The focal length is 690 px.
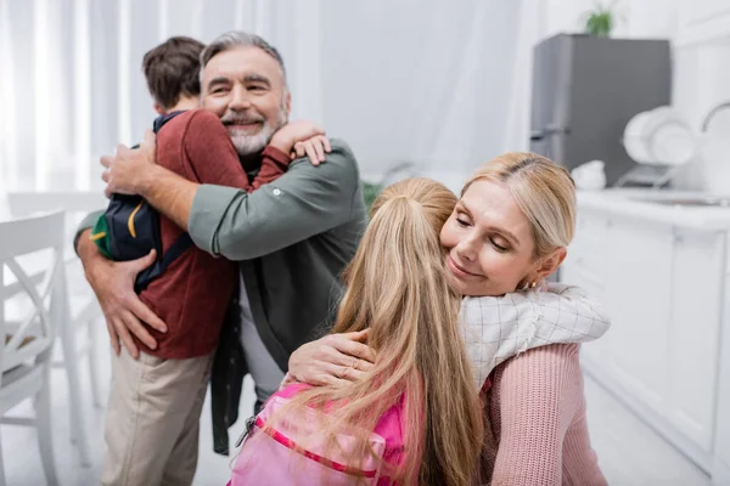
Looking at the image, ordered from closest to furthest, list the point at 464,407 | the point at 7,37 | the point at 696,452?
the point at 464,407 → the point at 696,452 → the point at 7,37

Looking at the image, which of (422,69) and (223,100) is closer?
(223,100)

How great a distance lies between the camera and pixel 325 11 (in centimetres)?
436

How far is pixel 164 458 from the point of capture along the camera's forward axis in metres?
1.53

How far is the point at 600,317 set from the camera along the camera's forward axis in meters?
1.04

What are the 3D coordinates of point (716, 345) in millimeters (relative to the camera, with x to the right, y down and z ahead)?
(1137, 333, 2229)

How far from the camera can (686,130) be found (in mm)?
3291

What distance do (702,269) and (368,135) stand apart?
2.58 meters

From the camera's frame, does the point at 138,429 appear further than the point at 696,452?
No

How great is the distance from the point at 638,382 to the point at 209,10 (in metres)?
3.23

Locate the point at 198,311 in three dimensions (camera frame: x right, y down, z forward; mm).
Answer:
(-354, 146, 1464)

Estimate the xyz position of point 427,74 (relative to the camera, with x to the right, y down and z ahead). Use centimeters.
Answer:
(40, -109, 444)

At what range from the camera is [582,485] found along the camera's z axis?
3.64 ft

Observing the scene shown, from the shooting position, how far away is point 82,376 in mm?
3363

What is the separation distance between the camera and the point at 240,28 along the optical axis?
4211 millimetres

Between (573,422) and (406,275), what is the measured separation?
1.17ft

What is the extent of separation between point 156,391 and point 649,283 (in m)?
1.96

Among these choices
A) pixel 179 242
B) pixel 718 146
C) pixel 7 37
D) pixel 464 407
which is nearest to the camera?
pixel 464 407

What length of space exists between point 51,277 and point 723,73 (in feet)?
9.80

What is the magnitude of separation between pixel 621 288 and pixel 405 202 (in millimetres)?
2111

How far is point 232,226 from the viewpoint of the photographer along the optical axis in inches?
52.1

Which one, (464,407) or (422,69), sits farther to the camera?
(422,69)

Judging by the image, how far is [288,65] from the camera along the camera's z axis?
4324 millimetres
